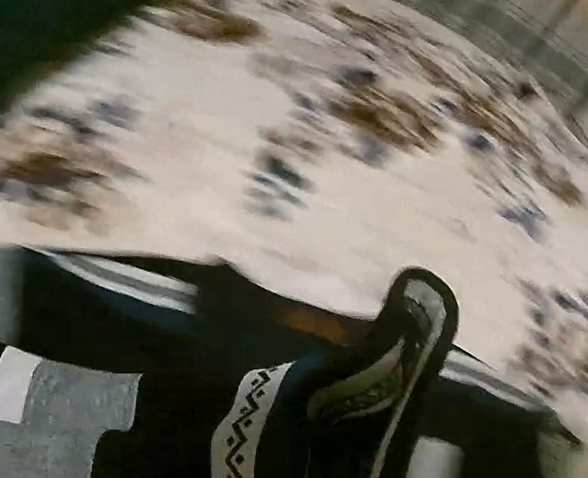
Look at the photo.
The point at <189, 78>: more than 8.1 inches from the lens or not? Return a boolean. True
Find the distance between the point at <282, 77> and the camera. [inches] 22.1 inches.
At what distance from the camera does the point at <293, 199> appear in inches? 17.1 inches.
Which sits further from the lens, the point at <96, 145> or the point at <497, 92>? The point at <497, 92>.
I'd like to know the distance between the point at <293, 199> and the point at <184, 183>. [inches] 4.0 inches.
